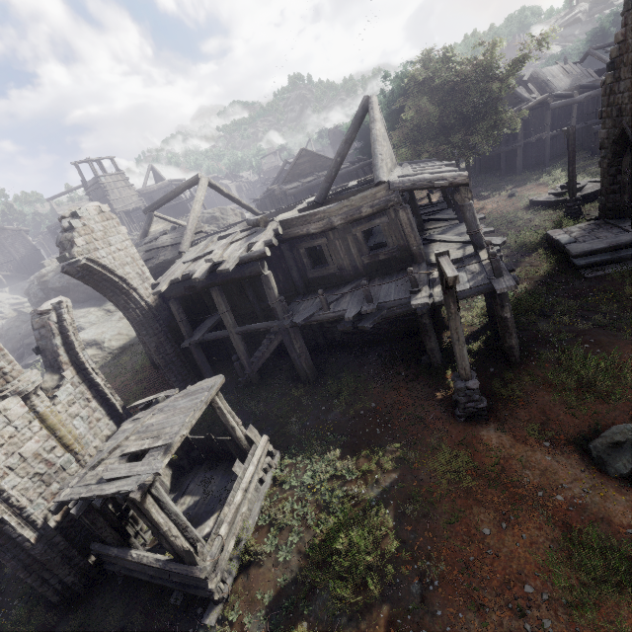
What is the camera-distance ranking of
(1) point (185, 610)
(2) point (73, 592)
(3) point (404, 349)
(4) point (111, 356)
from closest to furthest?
(1) point (185, 610), (2) point (73, 592), (3) point (404, 349), (4) point (111, 356)

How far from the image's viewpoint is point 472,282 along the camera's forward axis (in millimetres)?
9297

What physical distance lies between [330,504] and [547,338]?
856 centimetres

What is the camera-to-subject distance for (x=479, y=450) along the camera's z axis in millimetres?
7766

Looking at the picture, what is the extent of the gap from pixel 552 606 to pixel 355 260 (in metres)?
10.1

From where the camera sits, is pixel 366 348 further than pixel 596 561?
Yes

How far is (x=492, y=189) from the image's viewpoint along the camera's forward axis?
28.9m

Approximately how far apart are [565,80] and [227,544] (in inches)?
1763

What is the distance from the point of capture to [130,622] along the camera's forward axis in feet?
22.6

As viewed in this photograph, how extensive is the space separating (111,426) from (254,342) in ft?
22.3

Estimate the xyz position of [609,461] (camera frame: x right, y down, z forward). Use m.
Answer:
(6.10, 3.02, 6.56)

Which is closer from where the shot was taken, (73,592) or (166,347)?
(73,592)

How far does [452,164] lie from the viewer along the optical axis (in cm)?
1377

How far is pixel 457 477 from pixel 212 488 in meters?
6.73

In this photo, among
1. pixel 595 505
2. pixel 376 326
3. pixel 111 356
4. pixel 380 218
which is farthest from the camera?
pixel 111 356

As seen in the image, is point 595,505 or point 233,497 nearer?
point 595,505

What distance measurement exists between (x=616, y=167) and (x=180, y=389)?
2142 centimetres

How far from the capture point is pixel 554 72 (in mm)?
31234

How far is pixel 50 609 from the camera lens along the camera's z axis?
770cm

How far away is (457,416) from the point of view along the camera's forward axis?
863 cm

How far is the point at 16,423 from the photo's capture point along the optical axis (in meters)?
7.44

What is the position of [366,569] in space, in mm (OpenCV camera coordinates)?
(977, 4866, 6070)

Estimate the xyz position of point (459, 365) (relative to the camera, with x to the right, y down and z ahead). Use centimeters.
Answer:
(368, 128, 809)
